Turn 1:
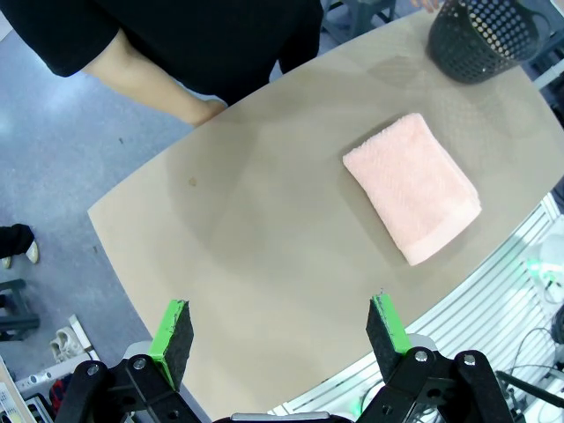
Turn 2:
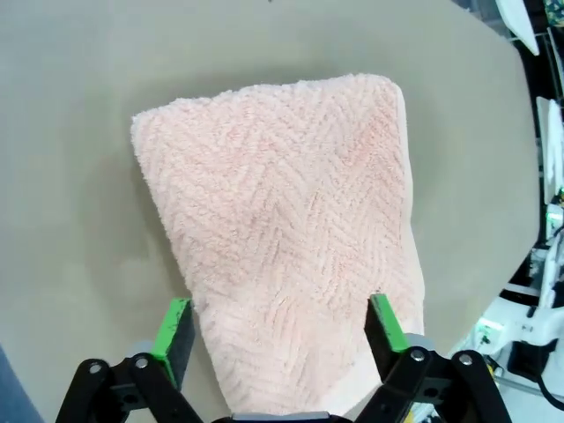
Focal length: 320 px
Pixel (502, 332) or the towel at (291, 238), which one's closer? towel at (291, 238)
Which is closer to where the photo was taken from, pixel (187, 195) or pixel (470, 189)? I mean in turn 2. pixel (187, 195)
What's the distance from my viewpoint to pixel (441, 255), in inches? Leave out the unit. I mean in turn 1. 24.5
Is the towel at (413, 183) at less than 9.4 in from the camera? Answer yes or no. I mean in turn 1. no
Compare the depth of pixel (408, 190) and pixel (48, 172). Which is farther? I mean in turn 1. pixel (48, 172)
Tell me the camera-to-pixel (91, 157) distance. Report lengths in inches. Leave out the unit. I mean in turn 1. 64.2
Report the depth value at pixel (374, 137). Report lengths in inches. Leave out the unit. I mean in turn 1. 23.6
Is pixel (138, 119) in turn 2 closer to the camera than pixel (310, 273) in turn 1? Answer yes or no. yes
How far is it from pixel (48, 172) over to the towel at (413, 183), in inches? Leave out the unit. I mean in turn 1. 79.9
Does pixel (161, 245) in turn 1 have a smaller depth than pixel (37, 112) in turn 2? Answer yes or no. no
